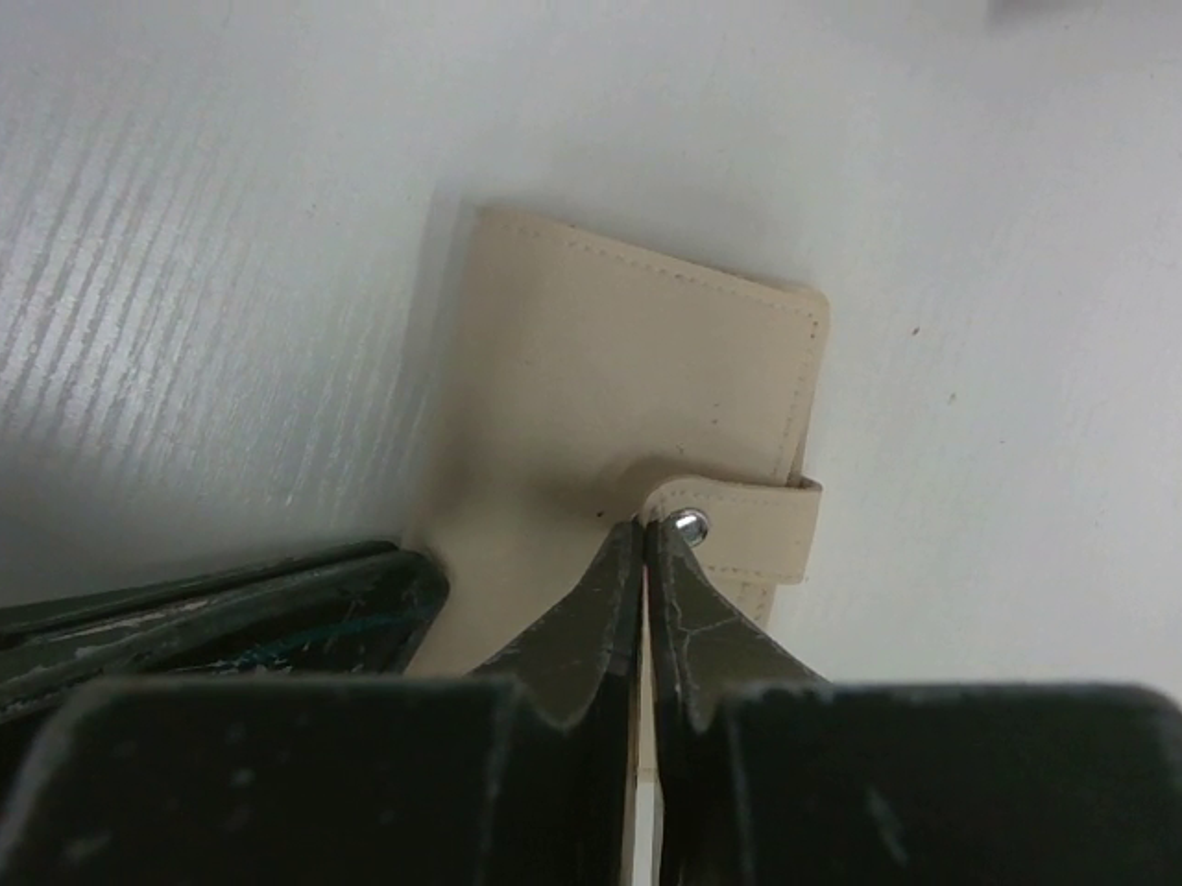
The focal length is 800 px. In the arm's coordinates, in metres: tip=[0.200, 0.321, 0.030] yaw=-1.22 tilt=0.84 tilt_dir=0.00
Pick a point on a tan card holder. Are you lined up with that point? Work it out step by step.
Tan card holder: pixel (630, 373)
Where the gripper would land if it went straight down: (607, 514)
Gap right in the picture ≈ 0.000 m
Gap up in the picture ≈ 0.030 m
Picture right, in the arm's axes = (cos(yaw), sin(yaw)) = (cos(-1.22), sin(-1.22)) = (0.344, -0.939)
Picture up, in the arm's axes = (-sin(yaw), cos(yaw)) = (0.939, 0.344)
Move = gap right × picture right + gap up × picture up = 0.000 × (0.344, -0.939) + 0.030 × (0.939, 0.344) = (0.028, 0.010) m
Target = tip + move = (0.200, 0.321) + (0.028, 0.010) = (0.228, 0.331) m
Distance to move = √(0.028² + 0.010²) = 0.030 m
Lined up (within 0.02 m)? 0.030 ≥ 0.02, so no
